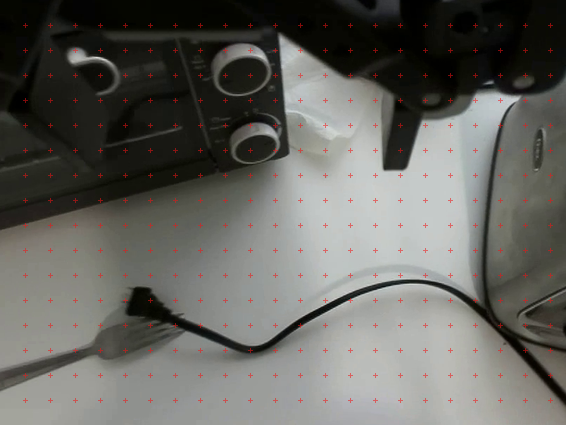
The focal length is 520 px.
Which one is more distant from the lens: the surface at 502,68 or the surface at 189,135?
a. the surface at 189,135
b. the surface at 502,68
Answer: a. the surface at 189,135
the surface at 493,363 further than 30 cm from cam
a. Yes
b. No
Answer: a. Yes
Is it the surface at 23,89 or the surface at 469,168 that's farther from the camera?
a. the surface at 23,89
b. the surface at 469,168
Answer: b. the surface at 469,168
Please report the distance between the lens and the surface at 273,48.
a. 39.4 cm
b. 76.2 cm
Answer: a. 39.4 cm
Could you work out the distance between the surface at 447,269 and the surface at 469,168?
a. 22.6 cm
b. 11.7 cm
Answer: b. 11.7 cm
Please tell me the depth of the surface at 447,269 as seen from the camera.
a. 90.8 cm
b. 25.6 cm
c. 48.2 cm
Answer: c. 48.2 cm
